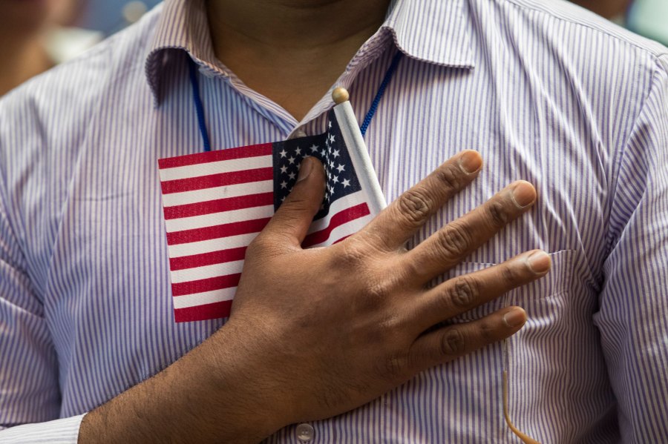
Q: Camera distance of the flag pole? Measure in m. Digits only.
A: 0.592
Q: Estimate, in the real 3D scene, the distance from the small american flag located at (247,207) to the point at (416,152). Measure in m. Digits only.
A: 0.100
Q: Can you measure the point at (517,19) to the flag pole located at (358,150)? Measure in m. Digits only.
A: 0.127
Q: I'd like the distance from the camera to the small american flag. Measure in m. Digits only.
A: 0.626
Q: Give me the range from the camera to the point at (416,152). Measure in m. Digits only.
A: 0.612
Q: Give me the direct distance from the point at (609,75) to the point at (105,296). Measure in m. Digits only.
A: 0.311
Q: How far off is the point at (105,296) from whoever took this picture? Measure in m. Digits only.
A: 0.639
